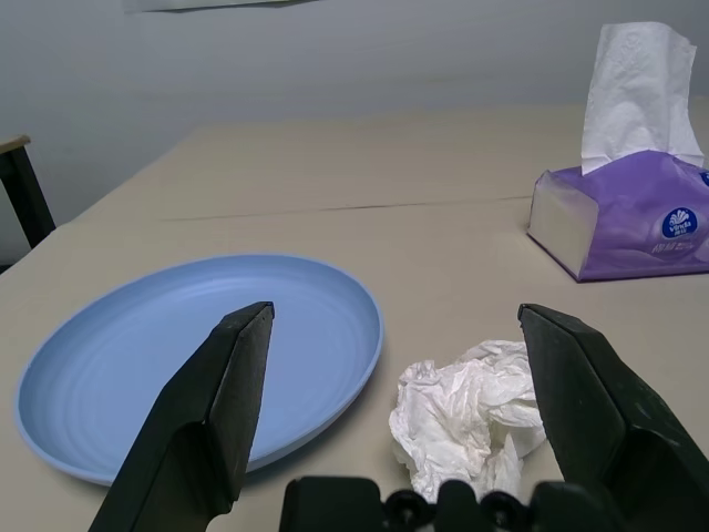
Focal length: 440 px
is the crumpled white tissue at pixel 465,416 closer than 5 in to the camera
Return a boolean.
false
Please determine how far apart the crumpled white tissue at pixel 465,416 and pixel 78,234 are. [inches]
18 in
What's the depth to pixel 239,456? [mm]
89 mm
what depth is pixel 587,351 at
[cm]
9 cm
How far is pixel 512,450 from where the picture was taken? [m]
0.17 m
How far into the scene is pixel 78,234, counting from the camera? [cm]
47 cm
